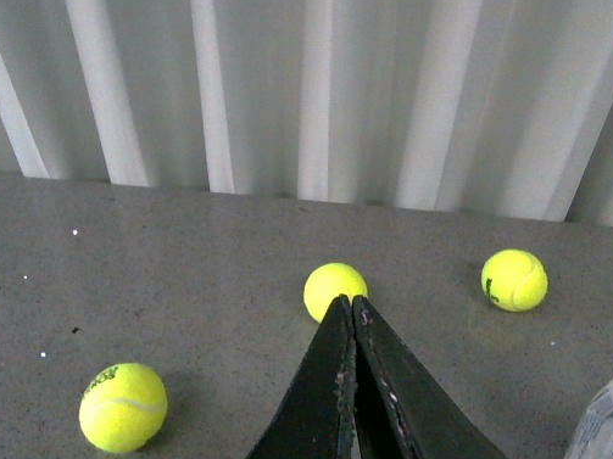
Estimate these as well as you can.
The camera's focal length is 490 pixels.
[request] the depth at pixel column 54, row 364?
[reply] Looks like 48.0 cm.
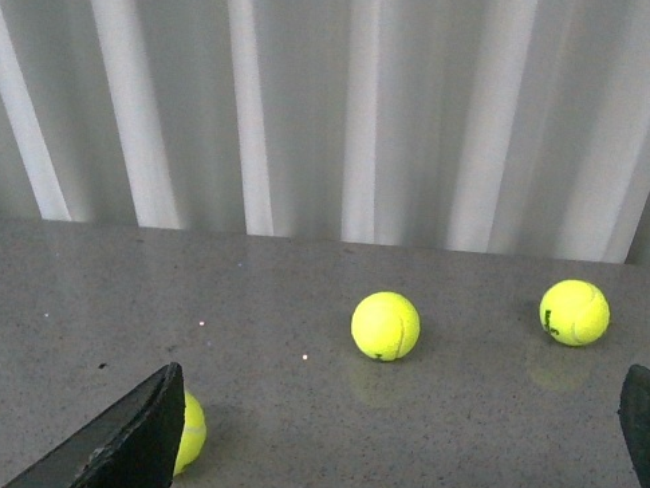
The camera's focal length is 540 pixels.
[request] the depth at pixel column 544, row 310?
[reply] Looks like 57.3 cm.
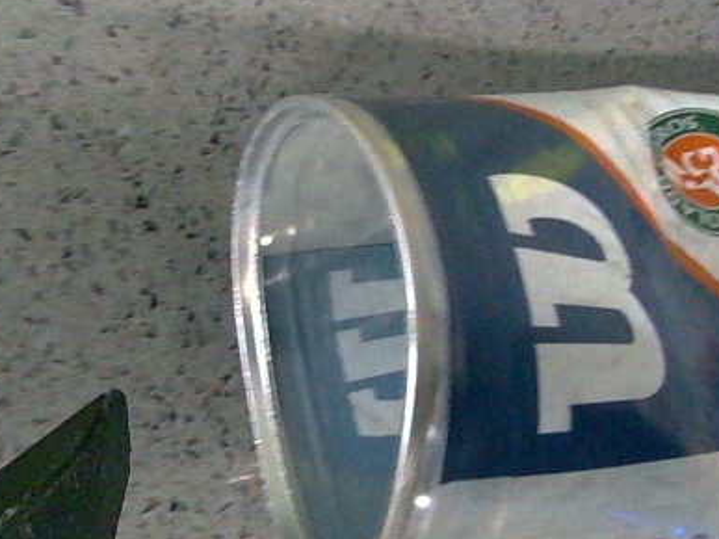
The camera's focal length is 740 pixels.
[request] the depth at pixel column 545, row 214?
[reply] Looks like 11.0 cm.
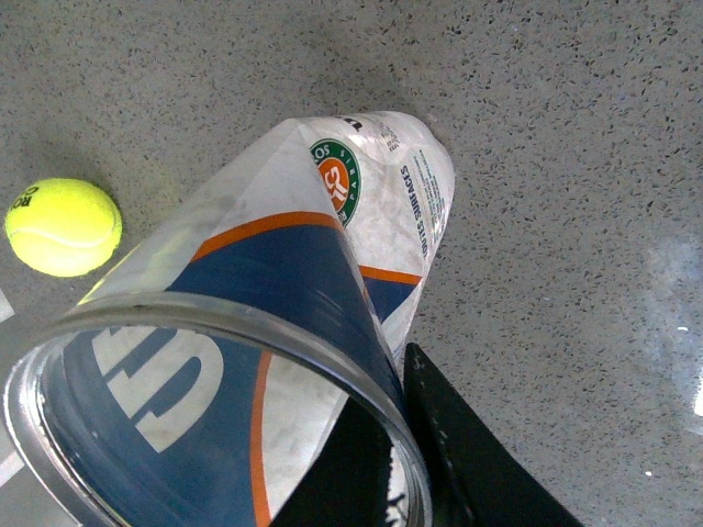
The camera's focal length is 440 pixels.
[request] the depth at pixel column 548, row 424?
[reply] Looks like 30.0 cm.
